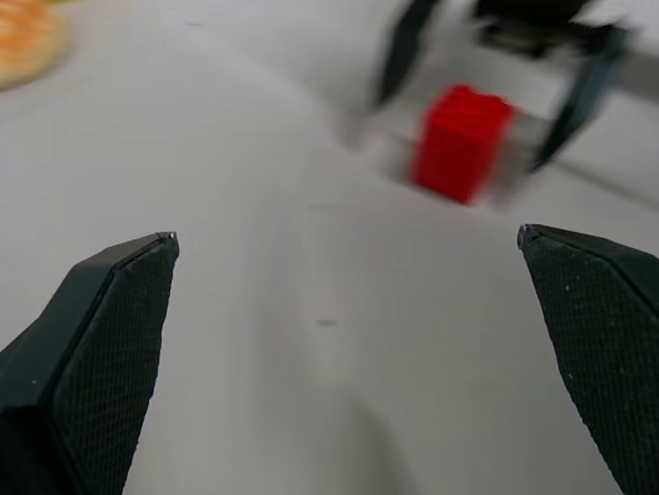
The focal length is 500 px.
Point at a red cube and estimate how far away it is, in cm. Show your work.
Position in the image: (466, 124)
Edges: (440, 191), (479, 92)
Span in pixels = sqrt((479 - 440)^2 + (191 - 92)^2) = 106 px
Actual span: about 5.0 cm
Depth = focal length * actual span / span in pixels = 500 * 5.0 / 106 = 23.6 cm
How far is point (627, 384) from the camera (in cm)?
6.9
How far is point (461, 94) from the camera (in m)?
0.234
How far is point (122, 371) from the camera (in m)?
0.072
